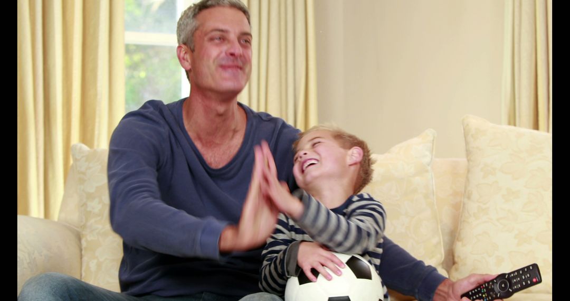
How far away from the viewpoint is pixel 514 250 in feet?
6.00

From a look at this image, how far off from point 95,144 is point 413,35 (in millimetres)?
2087

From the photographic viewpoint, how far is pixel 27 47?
141 inches

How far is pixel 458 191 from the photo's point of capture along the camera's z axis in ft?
6.89

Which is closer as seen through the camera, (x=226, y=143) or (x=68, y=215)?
(x=226, y=143)

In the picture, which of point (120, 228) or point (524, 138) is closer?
point (120, 228)

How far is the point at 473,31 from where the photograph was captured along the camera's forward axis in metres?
3.30

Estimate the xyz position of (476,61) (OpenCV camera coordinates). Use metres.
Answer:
(1.05, -0.49, 3.28)

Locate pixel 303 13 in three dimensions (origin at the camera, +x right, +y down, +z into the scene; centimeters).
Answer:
(13, -96, 423)

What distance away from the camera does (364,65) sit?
13.5 ft

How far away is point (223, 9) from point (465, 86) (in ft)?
6.74

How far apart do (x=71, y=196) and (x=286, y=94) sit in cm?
240

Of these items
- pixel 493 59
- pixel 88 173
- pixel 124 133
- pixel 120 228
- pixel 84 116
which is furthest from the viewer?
pixel 84 116

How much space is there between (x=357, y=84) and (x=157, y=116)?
109 inches

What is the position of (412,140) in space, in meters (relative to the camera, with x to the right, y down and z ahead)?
(0.43, -0.03, 2.02)

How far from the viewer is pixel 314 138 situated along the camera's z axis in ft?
5.25

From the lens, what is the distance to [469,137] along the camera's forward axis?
2.00 metres

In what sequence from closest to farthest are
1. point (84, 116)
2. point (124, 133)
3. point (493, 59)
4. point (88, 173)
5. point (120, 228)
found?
point (120, 228)
point (124, 133)
point (88, 173)
point (493, 59)
point (84, 116)

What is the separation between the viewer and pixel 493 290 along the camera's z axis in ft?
4.63

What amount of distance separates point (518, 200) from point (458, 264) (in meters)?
0.27

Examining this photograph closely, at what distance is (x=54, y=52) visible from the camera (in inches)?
144

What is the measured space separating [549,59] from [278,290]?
205cm
